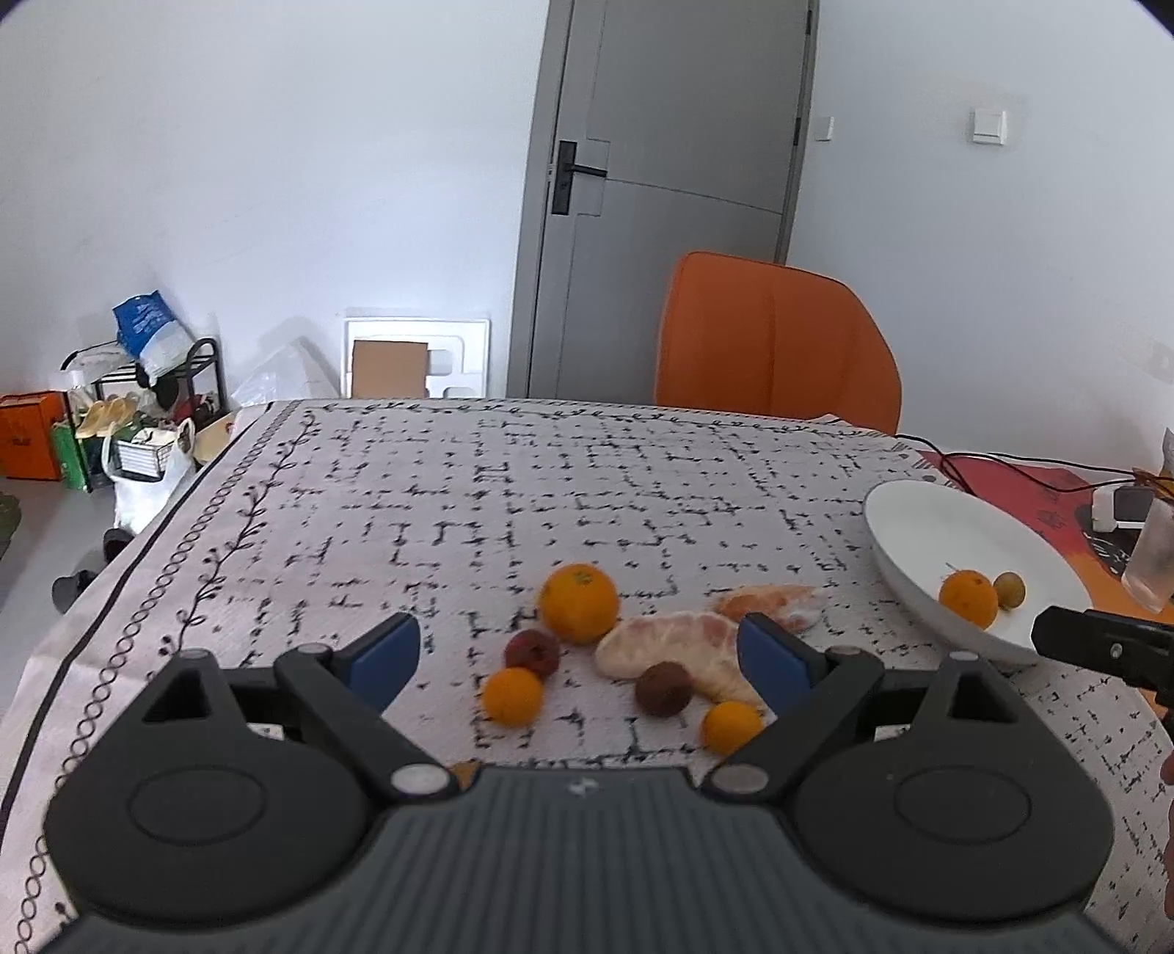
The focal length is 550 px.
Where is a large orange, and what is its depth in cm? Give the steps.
Position in the image: (578, 602)
Opposite edges: (550, 574), (608, 632)
Apparent span = √((608 - 550)² + (632 - 574)²) = 82 px
True span ≈ 3.8 cm
Depth = focal length × true span / apparent span = 550 × 3.8 / 82 = 25.5 cm
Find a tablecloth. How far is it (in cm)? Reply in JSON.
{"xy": [514, 485], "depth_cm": 37.6}
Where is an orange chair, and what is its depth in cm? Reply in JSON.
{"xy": [778, 346], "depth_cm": 81.7}
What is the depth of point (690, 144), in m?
1.403
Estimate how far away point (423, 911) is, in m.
0.038
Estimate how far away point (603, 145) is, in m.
1.375
